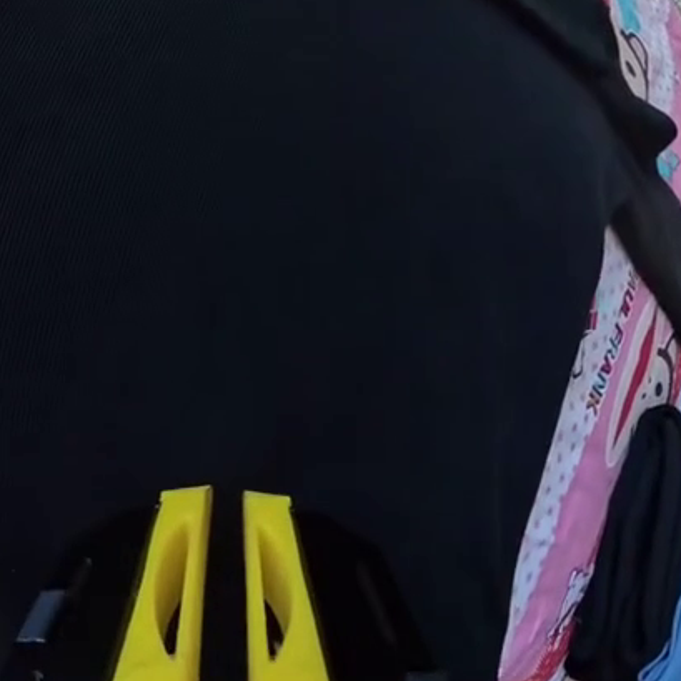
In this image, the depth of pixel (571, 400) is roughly 36.9 centimetres.
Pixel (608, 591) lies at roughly 40.5 centimetres from the camera.
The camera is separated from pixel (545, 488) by 34.7 centimetres.
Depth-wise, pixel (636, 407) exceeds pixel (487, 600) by 17.3 centimetres.
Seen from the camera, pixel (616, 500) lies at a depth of 42.9 centimetres.
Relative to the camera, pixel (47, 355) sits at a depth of 13.9 centimetres.
